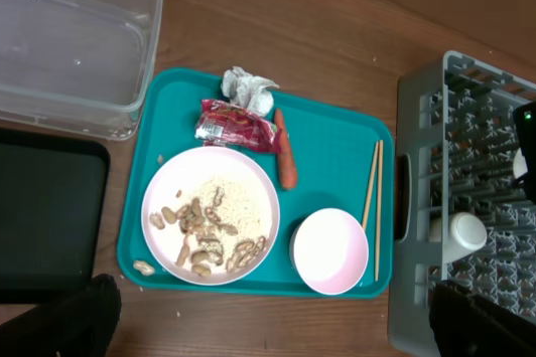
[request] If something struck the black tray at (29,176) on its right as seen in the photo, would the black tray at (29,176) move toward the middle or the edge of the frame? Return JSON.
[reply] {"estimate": "the edge"}
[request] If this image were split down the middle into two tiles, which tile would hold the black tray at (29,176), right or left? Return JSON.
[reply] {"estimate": "left"}
